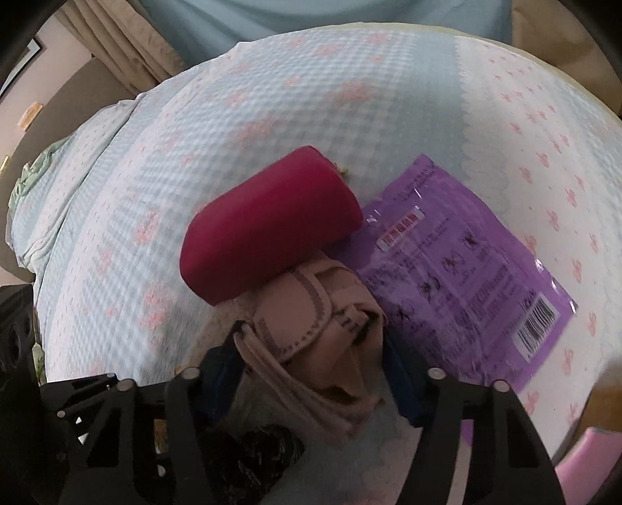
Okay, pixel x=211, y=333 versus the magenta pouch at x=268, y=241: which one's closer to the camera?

The magenta pouch at x=268, y=241

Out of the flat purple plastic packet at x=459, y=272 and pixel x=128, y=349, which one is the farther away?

Pixel x=128, y=349

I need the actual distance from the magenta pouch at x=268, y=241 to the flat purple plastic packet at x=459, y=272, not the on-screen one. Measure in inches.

4.0 inches

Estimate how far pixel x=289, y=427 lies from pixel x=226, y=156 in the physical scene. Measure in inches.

9.2 inches

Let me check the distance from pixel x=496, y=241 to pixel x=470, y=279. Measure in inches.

1.3 inches

